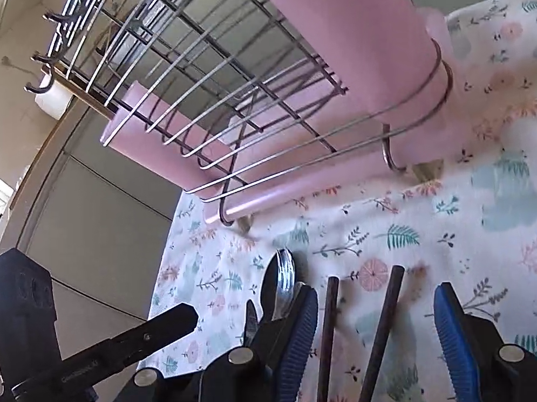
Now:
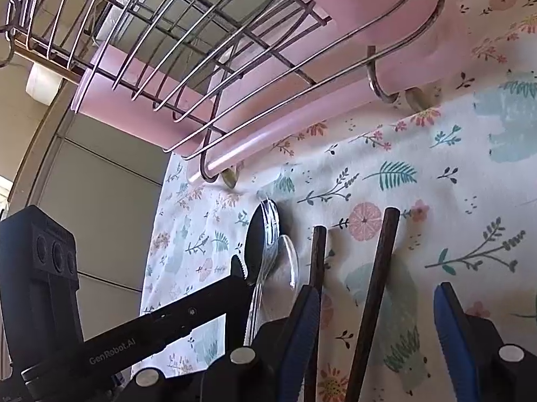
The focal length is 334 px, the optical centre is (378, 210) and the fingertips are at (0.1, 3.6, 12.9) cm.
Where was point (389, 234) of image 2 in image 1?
[394, 287]
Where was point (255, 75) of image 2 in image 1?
[281, 138]
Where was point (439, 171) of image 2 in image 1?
[438, 235]
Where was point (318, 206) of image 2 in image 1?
[331, 259]
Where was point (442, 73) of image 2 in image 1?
[446, 151]
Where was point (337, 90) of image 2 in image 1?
[353, 159]
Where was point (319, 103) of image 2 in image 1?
[337, 168]
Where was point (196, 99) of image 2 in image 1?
[224, 152]
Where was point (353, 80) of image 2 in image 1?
[368, 151]
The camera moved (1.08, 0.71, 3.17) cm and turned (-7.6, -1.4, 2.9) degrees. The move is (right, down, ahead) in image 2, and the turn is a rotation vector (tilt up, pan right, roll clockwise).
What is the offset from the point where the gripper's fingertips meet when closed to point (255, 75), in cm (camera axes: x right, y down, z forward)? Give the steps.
Match in image 1: (281, 138)
Lens distortion: too large to triangulate
Estimated depth ≈ 24.3 cm
Right of the camera ≈ -10.0 cm
Down from the camera ≈ -11.0 cm
Offset = (right, down, depth) - fingertips = (-10.0, -11.0, 24.3) - (0.1, 3.6, 12.9) = (-10.1, -14.6, 11.4) cm
Between the fingers? no
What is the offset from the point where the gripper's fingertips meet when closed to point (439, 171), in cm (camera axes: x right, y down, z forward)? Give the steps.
Match in image 1: (438, 235)
Lens distortion: too large to triangulate
Estimated depth ≈ 16.5 cm
Right of the camera = (x - centre x) · depth / focal length = (439 - 378) · 16.5 / 334 = 3.0 cm
Down from the camera = (y - centre y) · depth / focal length = (171 - 210) · 16.5 / 334 = -1.9 cm
Offset = (right, down, depth) - fingertips = (3.0, -1.9, 16.5) - (0.1, 3.6, 12.9) = (2.9, -5.5, 3.6) cm
Between the fingers? no
